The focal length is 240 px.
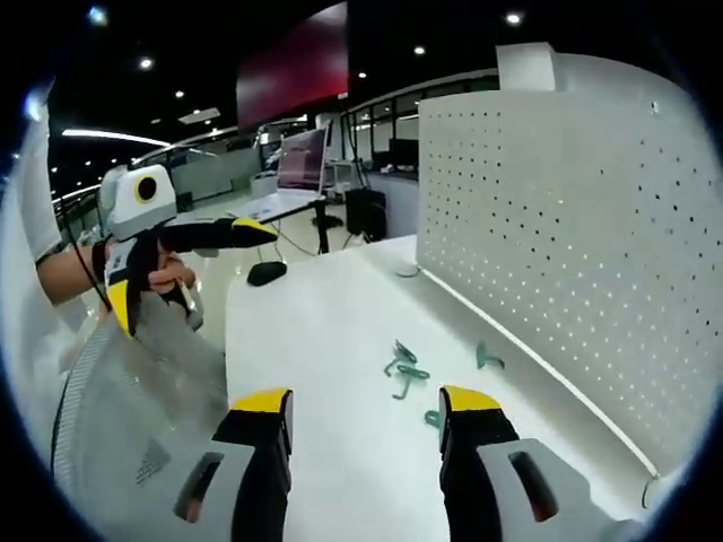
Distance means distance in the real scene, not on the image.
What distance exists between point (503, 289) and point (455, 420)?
0.32 m

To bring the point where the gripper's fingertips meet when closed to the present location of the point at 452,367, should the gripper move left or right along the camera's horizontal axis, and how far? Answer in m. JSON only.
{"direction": "right", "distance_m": 0.108}

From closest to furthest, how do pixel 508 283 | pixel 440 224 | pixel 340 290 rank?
pixel 508 283, pixel 440 224, pixel 340 290

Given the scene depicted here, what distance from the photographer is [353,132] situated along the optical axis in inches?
203.06

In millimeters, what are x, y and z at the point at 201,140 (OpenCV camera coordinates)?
(-4183, -3543, 4247)

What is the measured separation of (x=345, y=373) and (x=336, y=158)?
619.0 centimetres

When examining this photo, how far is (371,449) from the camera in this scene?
20.5 cm

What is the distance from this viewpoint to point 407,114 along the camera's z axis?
13.236ft

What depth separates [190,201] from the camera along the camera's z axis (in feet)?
15.71

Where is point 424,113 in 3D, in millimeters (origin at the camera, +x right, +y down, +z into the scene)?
(111, -315, 364)

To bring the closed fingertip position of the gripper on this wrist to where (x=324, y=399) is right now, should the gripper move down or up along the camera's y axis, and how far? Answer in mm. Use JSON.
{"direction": "down", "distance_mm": 92}

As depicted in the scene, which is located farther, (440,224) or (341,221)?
(341,221)

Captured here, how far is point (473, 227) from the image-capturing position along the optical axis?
1.174 ft

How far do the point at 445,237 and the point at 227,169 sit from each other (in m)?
6.32

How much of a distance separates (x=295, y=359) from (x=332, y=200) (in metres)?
4.67

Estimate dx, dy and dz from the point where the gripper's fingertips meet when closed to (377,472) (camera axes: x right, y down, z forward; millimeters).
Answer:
(1, 139, 54)

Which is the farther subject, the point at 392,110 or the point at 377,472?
the point at 392,110

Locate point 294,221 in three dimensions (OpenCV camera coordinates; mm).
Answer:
(-1142, -919, 3638)

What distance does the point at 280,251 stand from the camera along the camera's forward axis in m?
2.63

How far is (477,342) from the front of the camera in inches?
13.13

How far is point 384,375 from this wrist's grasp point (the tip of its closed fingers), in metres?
0.18

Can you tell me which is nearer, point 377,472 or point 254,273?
point 377,472

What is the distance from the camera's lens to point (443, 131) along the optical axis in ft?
1.13

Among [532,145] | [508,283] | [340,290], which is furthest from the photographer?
[340,290]

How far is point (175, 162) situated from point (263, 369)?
22.858 ft

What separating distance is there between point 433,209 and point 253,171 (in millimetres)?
6056

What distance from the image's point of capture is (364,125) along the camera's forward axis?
16.384 feet
